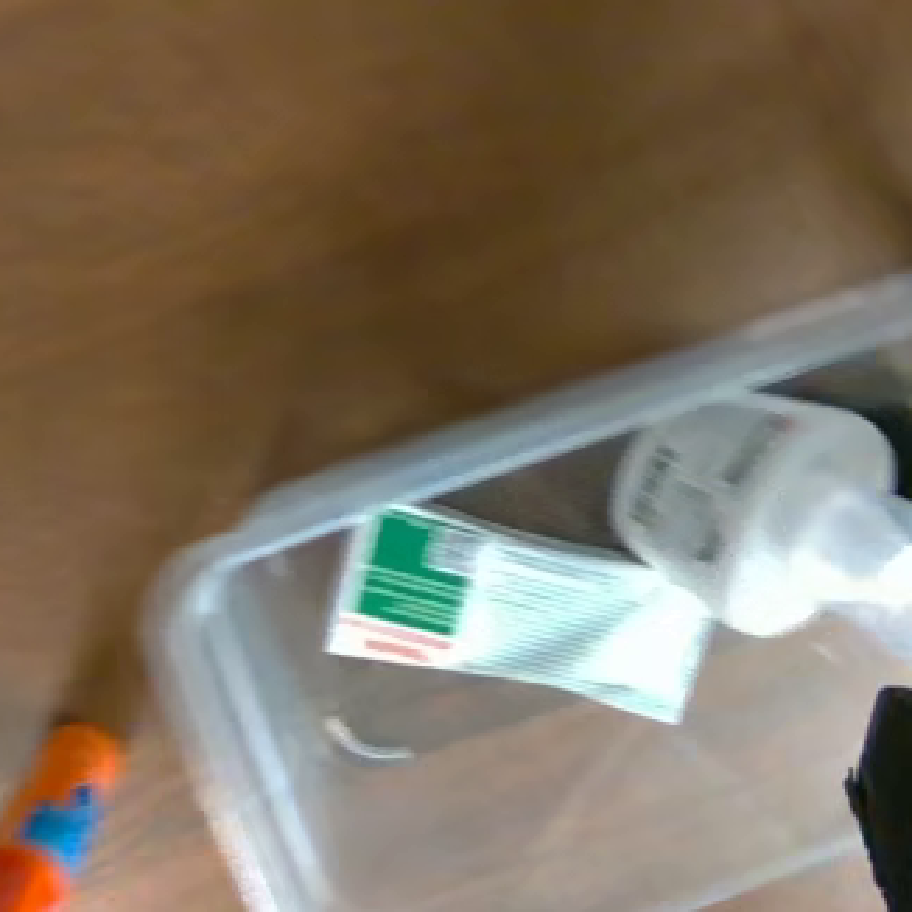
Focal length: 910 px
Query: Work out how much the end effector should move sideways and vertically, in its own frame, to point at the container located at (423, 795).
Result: left by 0.3 cm, down by 19.3 cm
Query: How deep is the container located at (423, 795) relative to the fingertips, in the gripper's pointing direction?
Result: 16.4 cm
